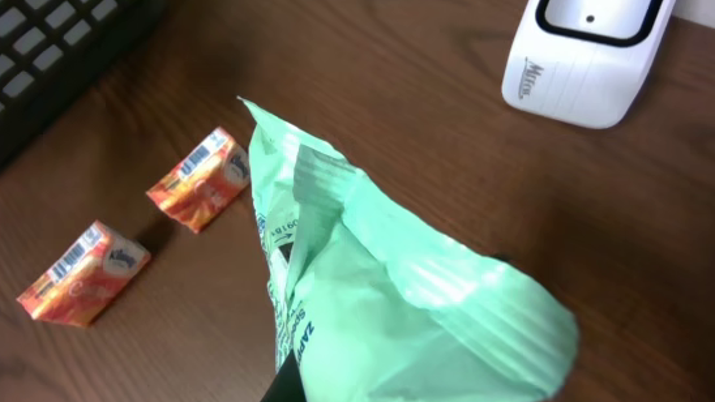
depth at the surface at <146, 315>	13 in.
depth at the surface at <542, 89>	12 in.
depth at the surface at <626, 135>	13 in.
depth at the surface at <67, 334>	13 in.
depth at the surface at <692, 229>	11 in.
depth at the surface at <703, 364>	10 in.
